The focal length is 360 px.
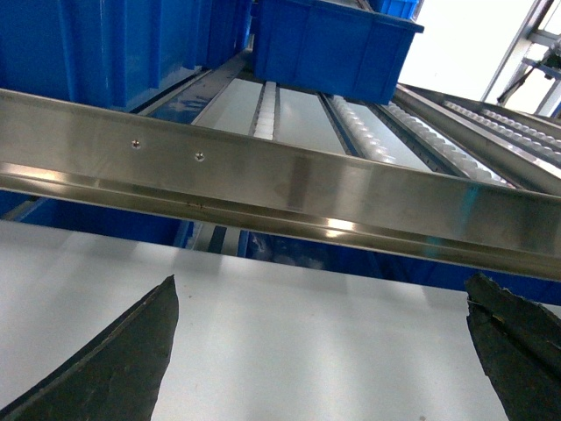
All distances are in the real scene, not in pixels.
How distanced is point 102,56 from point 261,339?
29.6cm

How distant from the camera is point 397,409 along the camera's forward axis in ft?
1.092

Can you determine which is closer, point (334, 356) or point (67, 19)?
point (67, 19)

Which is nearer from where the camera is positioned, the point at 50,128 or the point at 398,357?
the point at 50,128

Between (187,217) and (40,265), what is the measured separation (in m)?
0.171

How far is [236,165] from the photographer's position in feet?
1.066

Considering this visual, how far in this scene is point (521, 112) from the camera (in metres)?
1.205

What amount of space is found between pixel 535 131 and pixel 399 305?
0.872 metres

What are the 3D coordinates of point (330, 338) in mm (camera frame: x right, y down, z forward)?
(46, 130, 380)

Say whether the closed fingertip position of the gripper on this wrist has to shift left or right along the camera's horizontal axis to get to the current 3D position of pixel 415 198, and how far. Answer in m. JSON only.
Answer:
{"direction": "right", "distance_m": 0.117}

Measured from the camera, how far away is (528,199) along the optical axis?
0.352 metres

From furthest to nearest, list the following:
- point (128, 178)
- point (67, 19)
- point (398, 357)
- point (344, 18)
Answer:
point (344, 18)
point (398, 357)
point (128, 178)
point (67, 19)

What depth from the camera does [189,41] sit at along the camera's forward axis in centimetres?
55.0

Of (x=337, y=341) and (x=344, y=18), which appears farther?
(x=344, y=18)

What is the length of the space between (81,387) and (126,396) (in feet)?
0.041

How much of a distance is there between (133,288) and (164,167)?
0.141 metres

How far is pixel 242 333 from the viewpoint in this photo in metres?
0.361

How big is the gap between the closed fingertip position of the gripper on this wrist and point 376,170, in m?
0.252

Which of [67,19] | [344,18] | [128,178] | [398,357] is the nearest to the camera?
[67,19]

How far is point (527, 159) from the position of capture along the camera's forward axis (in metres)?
0.514

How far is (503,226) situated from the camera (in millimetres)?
369

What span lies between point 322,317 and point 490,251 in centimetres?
20.3

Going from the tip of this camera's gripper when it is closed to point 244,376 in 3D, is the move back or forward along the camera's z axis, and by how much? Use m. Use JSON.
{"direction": "forward", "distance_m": 0.225}

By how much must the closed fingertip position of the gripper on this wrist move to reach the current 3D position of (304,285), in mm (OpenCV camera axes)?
(11, 60, 330)

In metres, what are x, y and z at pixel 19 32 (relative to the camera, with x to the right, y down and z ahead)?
(-0.212, -0.146, 0.280)

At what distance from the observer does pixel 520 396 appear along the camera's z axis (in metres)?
0.082

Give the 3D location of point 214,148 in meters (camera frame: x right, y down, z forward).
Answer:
(-0.066, -0.062, 0.317)
